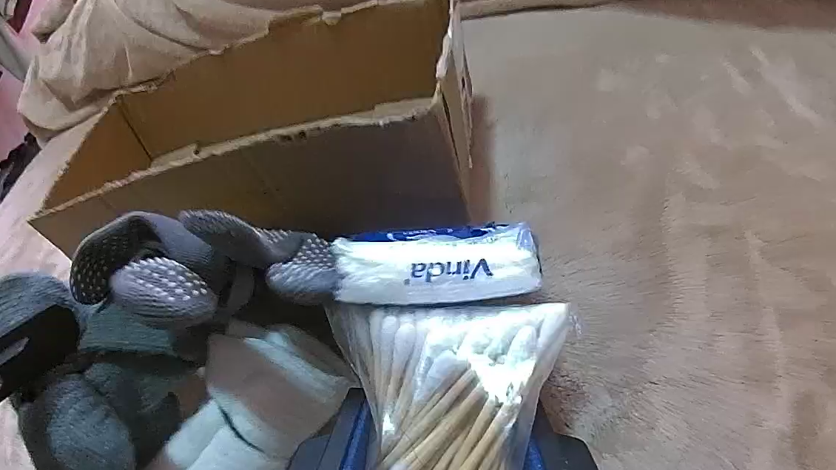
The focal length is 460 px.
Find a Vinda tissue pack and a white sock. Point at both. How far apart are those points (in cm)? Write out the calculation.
Vinda tissue pack: pixel (439, 269), depth ≈ 11.6 cm
White sock: pixel (240, 423), depth ≈ 14.0 cm
Difference in the image plane ≈ 8.6 cm
Depth difference = 14.0 − 11.6 = 2.4 cm
Total distance = √(difference in the image plane² + depth difference²) = √(8.6² + 2.4²) = 8.9 cm
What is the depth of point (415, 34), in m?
0.226
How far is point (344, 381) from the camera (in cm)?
13.8
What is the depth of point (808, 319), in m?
0.137
